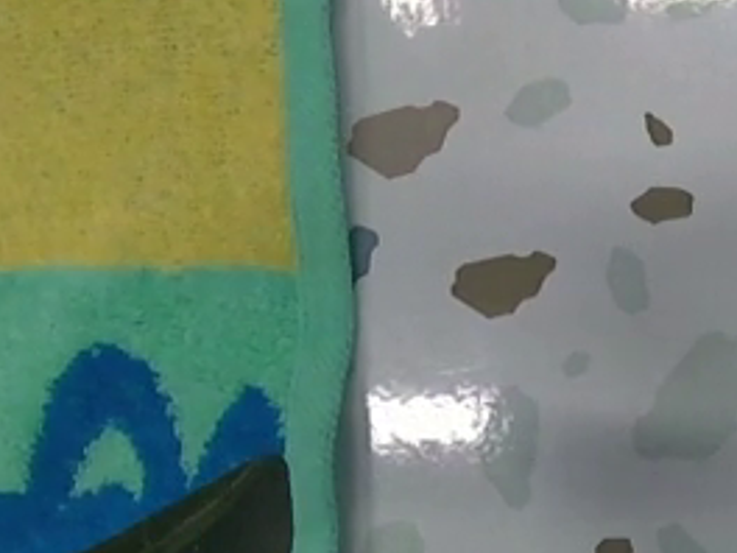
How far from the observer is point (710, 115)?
0.177m

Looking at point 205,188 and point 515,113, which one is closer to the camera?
point 515,113

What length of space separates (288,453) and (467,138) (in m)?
0.068

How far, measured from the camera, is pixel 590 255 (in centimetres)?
18.8

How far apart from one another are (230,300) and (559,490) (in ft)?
0.231

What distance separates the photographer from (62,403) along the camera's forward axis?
0.228 meters

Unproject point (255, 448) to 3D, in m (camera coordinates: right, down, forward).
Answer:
(-0.021, 0.033, 0.214)

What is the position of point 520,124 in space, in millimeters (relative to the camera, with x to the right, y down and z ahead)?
(26, -26, 189)

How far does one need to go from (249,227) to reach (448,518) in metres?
0.065

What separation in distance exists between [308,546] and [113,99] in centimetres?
9.0

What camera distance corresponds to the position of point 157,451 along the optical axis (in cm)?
22.3

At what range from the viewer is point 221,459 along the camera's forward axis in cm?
21.7

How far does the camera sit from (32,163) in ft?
0.731

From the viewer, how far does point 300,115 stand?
20.1 cm

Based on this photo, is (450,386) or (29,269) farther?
(29,269)

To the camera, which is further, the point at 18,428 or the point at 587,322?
the point at 18,428

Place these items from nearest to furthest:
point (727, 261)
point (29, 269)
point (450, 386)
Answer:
point (727, 261), point (450, 386), point (29, 269)

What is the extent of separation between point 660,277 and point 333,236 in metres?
0.059

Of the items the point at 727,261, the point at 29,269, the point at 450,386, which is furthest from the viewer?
the point at 29,269

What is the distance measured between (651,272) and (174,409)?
0.096 meters

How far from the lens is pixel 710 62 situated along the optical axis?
0.176 meters

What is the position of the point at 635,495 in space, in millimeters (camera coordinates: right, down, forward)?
(47, 39, 190)

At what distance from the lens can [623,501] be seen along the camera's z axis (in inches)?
7.53
